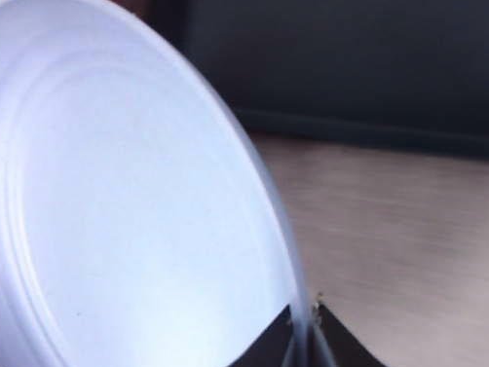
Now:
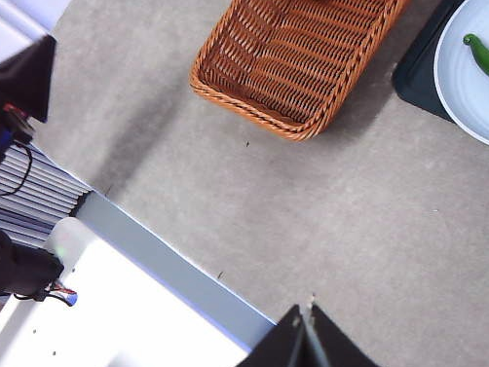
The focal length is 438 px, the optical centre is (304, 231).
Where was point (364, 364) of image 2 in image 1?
on the gripper
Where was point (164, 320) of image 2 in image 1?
out of view
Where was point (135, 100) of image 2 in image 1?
out of view
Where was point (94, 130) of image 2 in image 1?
out of view
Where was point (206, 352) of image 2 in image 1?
out of view
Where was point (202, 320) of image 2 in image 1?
out of view
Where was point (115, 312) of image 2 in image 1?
out of view
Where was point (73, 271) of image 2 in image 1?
out of view
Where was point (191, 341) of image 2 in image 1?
out of view
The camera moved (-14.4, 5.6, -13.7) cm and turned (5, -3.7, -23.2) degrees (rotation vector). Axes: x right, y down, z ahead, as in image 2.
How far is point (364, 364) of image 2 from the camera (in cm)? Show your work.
Same point in image 1: it moves with the camera, so can't triangulate
Estimated depth ≈ 9.2 cm
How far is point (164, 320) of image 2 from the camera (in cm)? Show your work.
Same point in image 1: out of view, so can't triangulate
Estimated depth ≈ 51.7 cm
